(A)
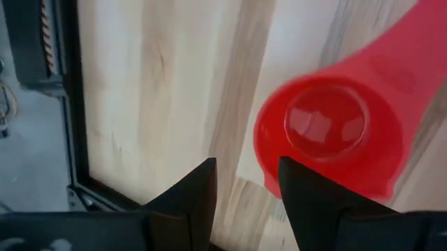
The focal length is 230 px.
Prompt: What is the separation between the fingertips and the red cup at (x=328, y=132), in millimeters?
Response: 98

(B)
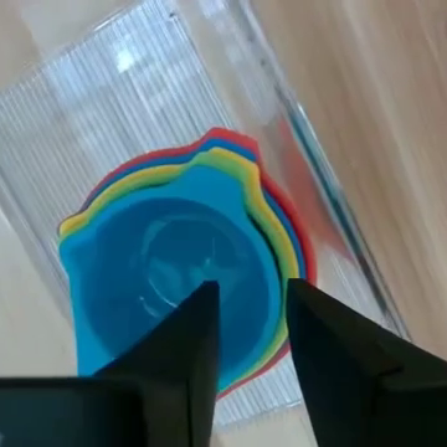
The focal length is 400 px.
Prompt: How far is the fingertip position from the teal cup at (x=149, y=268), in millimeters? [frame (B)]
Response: 36

